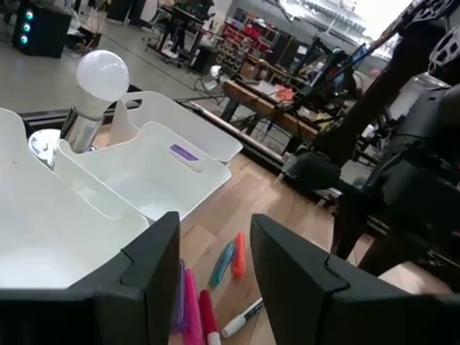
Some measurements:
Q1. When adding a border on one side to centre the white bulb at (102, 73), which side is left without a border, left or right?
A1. right

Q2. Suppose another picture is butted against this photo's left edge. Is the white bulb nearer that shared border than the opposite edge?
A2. yes

